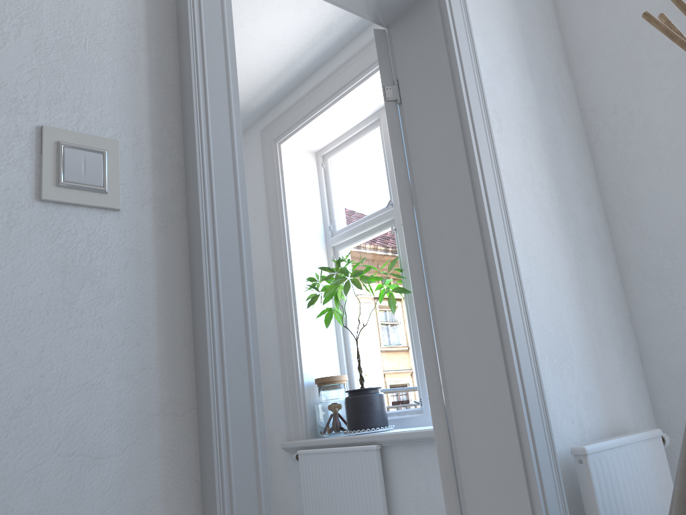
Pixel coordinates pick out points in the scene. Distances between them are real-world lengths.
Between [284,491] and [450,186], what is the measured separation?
2583mm

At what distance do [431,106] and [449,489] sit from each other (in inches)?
43.2

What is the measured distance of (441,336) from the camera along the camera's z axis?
5.55 feet

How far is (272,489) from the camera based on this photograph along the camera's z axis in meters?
3.71

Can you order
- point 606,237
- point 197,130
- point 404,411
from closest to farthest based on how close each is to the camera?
point 197,130 → point 606,237 → point 404,411

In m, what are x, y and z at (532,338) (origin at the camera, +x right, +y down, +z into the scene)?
(0.51, 0.20, 1.58)

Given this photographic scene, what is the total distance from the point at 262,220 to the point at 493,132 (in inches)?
95.6

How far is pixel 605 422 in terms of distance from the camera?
5.89 ft

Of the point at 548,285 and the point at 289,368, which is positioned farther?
the point at 289,368

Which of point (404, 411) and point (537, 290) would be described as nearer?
point (537, 290)

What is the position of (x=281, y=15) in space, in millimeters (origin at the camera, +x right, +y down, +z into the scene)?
(-328, -1309, 3149)

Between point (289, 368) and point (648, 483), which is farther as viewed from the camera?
point (289, 368)

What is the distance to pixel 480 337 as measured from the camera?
5.21 feet

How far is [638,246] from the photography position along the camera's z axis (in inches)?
82.4

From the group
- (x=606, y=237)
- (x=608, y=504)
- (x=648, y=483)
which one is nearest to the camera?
(x=608, y=504)

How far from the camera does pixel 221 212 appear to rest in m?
1.07

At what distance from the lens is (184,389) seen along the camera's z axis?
99 cm

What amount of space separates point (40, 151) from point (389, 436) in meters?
2.30

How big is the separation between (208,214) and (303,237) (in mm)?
2823

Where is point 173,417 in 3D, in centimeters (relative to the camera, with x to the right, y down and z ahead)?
(-28, 25, 96)

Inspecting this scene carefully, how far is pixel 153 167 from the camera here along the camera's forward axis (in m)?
1.06

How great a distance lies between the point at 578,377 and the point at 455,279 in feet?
1.63

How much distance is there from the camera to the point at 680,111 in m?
2.02
